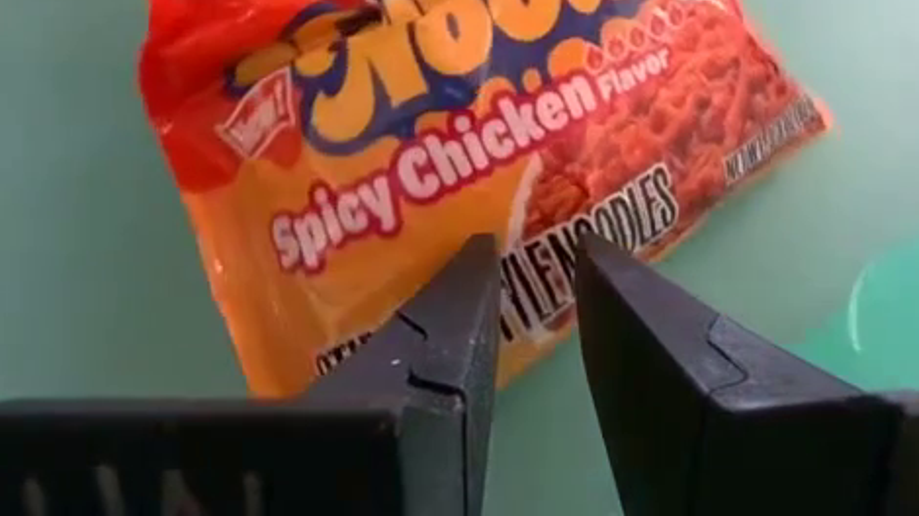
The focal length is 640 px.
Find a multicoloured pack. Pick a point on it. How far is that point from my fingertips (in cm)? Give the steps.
Where the fingertips would meet: at (553, 274), depth ~ 10.9 cm
Multicoloured pack: at (503, 75), depth ~ 11.2 cm
Forward = object depth - fingertip depth = 11.2 - 10.9 = 0.3 cm
Right of the fingertips ~ -0.8 cm
Down from the fingertips ~ -3.4 cm
Distance = sqrt(forward**2 + right**2 + down**2) = sqrt(0.3**2 + (-0.8)**2 + (-3.4)**2) = 3.5 cm
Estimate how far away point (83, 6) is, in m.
0.170
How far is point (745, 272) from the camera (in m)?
0.152
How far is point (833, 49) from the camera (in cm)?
19.6
